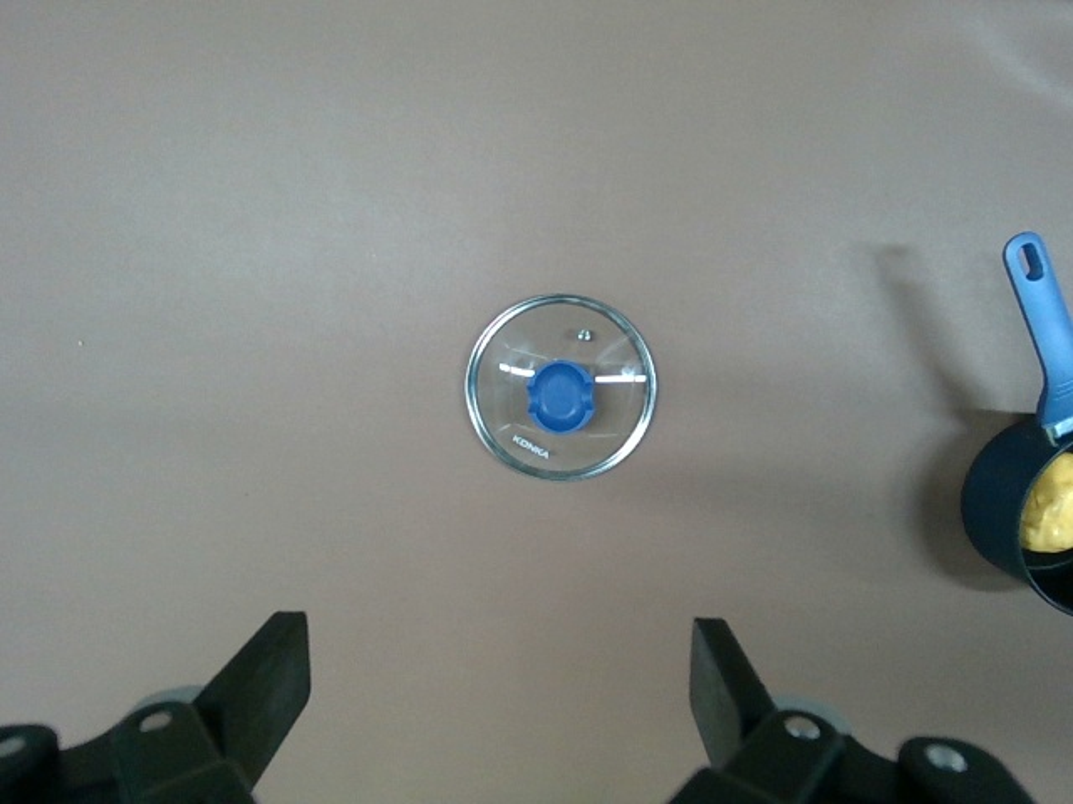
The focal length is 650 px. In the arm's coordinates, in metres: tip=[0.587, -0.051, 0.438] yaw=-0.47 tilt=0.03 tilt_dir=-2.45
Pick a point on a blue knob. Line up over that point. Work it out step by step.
Blue knob: at (560, 389)
Spot straight below the gripper: (536, 421)
Offset right in the picture ≈ 0.023 m
Offset up in the picture ≈ 0.035 m
Picture right, in the arm's axes = (cos(yaw), sin(yaw)) = (cos(-0.47), sin(-0.47)) = (0.892, -0.453)
Picture up, in the arm's axes = (-sin(yaw), cos(yaw)) = (0.453, 0.892)
Move = offset right * picture right + offset up * picture up = 0.023 * (0.892, -0.453) + 0.035 * (0.453, 0.892) = (0.036, 0.021) m
New position = tip + move = (0.587, -0.051) + (0.036, 0.021) = (0.623, -0.030) m
Length of the move = sqrt(0.036^2 + 0.021^2) = 0.042 m
Lined up already (within 0.02 m)? 0.042 >= 0.02, so no
